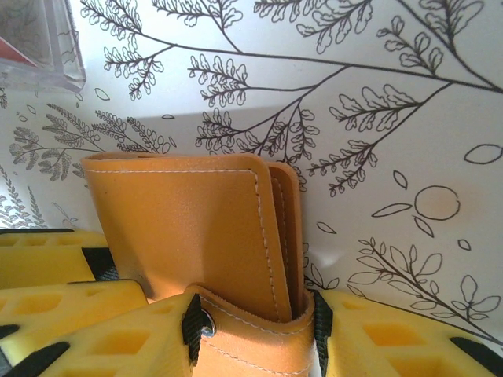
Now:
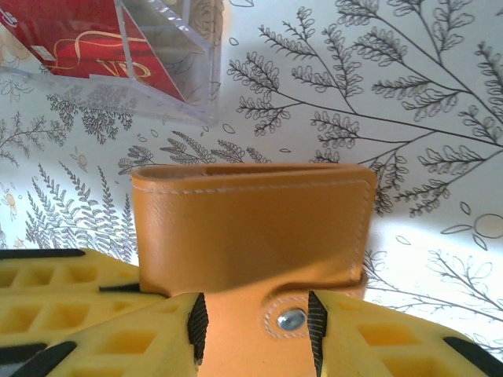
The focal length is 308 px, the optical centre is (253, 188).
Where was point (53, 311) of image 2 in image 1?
out of view
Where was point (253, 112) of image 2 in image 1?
[122, 68]
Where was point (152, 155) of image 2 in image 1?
[38, 137]
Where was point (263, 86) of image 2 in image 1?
[125, 28]
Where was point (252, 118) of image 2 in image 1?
[123, 77]
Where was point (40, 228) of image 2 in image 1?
out of view
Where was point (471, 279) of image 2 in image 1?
[417, 276]
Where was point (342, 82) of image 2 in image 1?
[214, 7]
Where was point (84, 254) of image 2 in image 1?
moved
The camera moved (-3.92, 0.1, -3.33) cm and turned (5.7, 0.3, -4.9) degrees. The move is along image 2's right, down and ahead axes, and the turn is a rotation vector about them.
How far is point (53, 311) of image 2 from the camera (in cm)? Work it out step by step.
Same point in image 1: out of view, so can't triangulate
Depth by eye ≈ 8.9 cm
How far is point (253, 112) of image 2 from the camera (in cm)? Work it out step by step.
Same point in image 1: (122, 68)
Lens distortion: small
Corrected for the turn = (122, 68) rotated by (-5.7, -0.3, 4.9) degrees = (134, 92)
Shift in x = 134 - 253 = -119 px
Pixels from centre = 134 - 253 = -119 px
Depth = (focal length × move right - pixels from centre × move ahead) / shift = (308 × (-3.92) - (-119) × (-3.33)) / (-119) = (-1207.36 - 396.27) / (-119) = -1603.63 / (-119) = 13.5 cm
